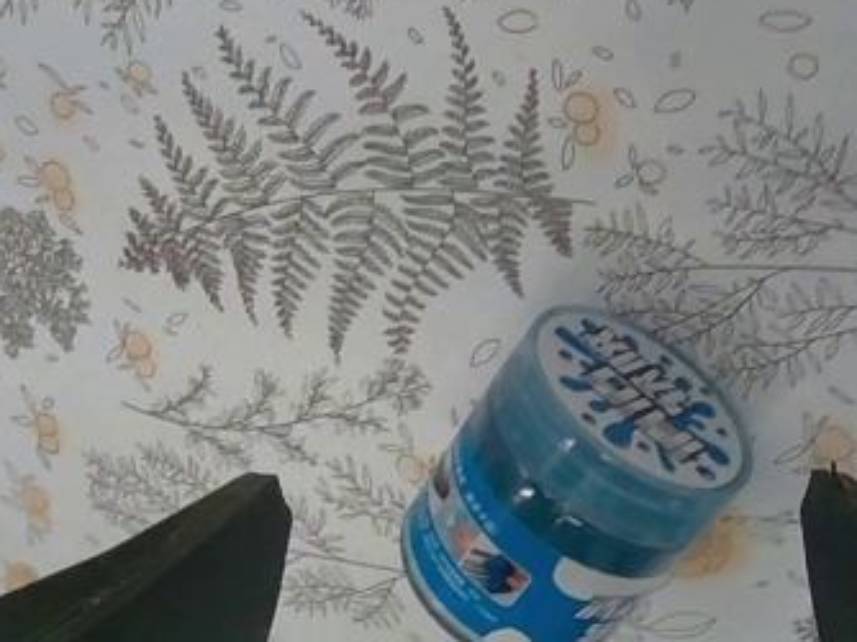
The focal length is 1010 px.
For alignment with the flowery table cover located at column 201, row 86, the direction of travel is left.
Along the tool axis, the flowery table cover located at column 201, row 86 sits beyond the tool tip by 0.17 m.
